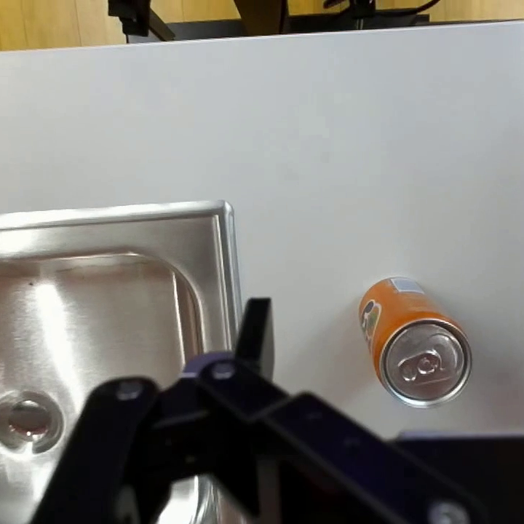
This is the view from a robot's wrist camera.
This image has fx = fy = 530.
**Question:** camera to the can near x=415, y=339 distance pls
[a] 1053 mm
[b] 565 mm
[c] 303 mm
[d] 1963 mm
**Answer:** [c] 303 mm

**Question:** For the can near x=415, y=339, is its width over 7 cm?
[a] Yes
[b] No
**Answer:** [b] No

